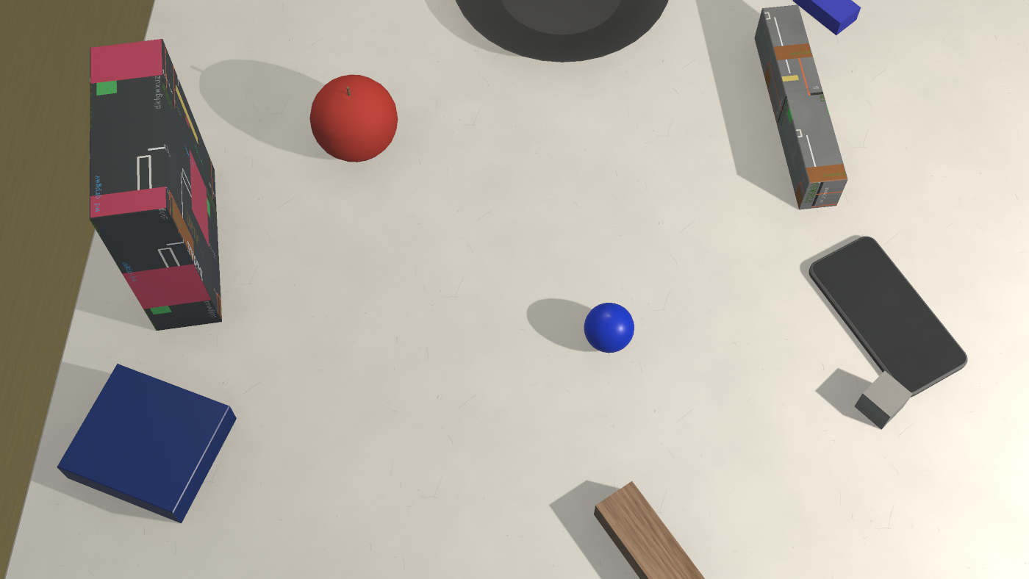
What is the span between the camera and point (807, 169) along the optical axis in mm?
1111

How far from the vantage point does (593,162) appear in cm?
117.1

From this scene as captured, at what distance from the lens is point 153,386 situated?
1.04m

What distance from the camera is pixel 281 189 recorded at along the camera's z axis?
3.801 ft

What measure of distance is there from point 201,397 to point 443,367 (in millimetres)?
203

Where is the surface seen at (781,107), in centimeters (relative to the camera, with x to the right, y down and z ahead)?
(24.8, -16.9, 116.6)

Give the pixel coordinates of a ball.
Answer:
(608, 328)

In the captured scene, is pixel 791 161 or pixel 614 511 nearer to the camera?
pixel 614 511

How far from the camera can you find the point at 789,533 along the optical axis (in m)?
1.01

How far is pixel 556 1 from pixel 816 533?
0.58 m

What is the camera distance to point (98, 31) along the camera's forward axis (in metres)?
2.28

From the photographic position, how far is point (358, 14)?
1.25 meters

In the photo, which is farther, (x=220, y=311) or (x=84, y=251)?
(x=84, y=251)

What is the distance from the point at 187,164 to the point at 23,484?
105.0 centimetres

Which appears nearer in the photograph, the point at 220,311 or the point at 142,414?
the point at 142,414

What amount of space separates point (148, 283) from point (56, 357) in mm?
1059

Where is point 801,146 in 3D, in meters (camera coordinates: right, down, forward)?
(0.256, -0.128, 1.122)

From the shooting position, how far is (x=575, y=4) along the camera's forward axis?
1.25 m
